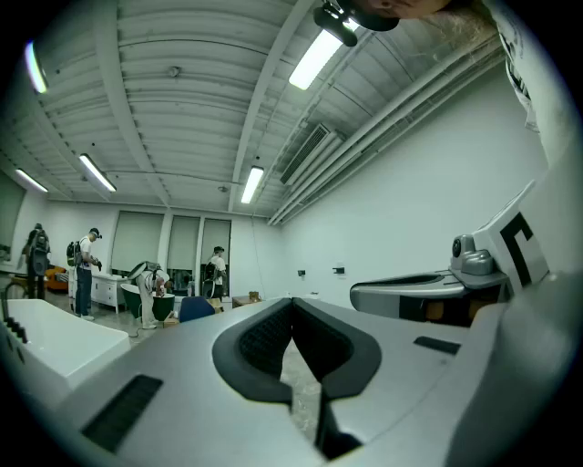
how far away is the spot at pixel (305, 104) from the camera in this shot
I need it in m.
1.32 m

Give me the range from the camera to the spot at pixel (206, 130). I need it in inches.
59 in

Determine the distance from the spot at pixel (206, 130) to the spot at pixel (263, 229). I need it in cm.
304 cm

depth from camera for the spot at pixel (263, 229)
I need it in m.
4.20 m

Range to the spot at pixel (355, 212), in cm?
200 cm

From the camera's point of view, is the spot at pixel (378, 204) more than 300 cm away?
nope

